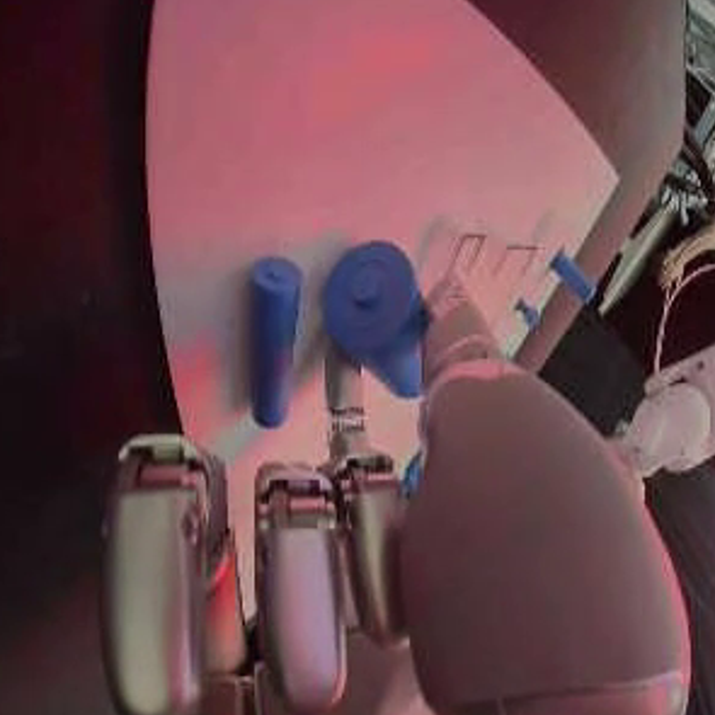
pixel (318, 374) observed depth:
145 millimetres
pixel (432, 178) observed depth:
118 millimetres
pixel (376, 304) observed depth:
114 millimetres
